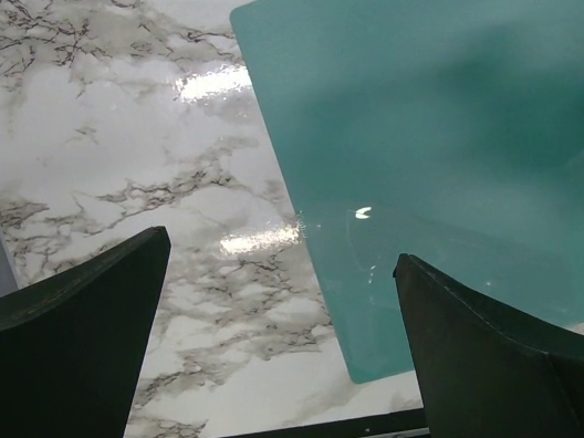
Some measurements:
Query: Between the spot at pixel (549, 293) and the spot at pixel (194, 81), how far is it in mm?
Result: 319 mm
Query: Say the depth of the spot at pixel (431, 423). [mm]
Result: 114 mm
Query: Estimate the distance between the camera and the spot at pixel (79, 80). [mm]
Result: 301 mm
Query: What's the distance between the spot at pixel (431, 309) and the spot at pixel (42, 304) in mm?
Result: 90 mm
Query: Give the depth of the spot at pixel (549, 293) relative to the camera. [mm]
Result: 345 mm
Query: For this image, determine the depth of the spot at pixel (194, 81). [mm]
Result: 301 mm
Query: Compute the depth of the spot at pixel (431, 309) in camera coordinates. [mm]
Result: 111 mm
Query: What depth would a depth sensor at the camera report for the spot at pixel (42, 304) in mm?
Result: 90 mm
